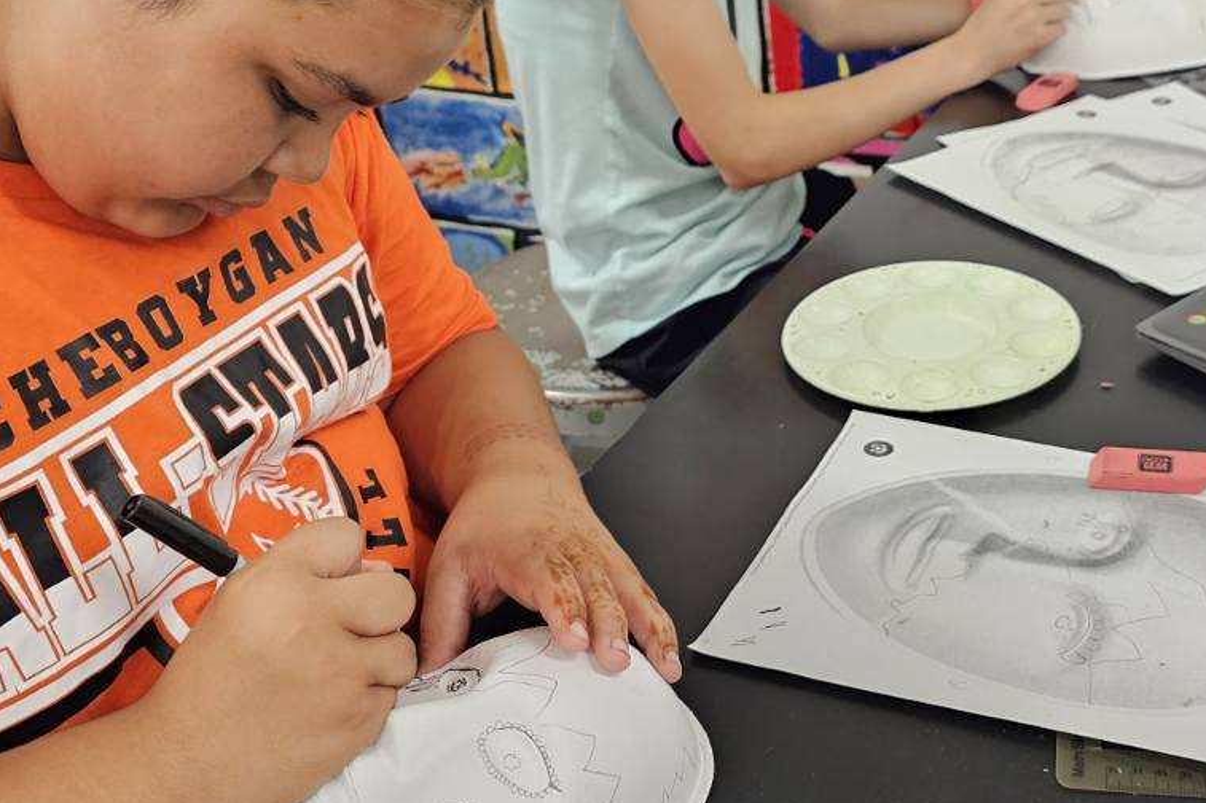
Tell me the actual length of the white paint palette. I need it in millimetres. Digits only. 176
Distance of the white paint palette from the lens? I need it in millimetres. Digits only. 1056
